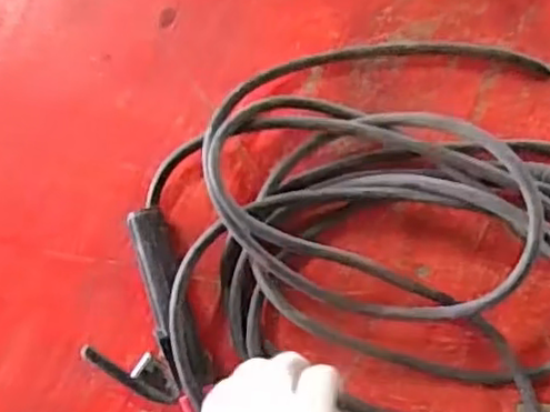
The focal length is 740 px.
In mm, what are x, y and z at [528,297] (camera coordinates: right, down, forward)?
(200, 72, 577)

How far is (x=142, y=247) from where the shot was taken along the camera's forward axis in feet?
1.967

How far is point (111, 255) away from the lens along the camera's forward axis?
2.082 ft

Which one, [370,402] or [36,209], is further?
[36,209]

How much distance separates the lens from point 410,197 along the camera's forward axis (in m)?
0.575

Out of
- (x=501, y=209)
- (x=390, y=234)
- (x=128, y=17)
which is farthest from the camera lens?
(x=128, y=17)

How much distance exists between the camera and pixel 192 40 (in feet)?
2.134

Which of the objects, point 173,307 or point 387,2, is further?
point 387,2

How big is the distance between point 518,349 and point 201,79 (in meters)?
0.343

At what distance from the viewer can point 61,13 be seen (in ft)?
2.238

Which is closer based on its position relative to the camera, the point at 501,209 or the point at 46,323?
the point at 501,209

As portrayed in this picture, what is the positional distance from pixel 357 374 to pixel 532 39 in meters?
0.304

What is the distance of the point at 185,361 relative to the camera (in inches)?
22.53

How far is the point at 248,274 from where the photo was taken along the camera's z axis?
593mm

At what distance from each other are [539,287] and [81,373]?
385 millimetres

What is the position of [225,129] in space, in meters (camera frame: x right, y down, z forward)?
(-0.039, -0.059, 0.593)

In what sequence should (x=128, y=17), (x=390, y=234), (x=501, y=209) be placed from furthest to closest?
(x=128, y=17)
(x=390, y=234)
(x=501, y=209)

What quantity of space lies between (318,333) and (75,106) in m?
0.292

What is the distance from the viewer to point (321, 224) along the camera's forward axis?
1.984 ft

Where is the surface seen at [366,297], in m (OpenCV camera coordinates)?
(0.075, 0.075, 0.601)

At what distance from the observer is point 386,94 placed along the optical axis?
62.7 cm

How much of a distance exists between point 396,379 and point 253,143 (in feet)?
0.747

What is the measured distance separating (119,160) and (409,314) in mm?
281
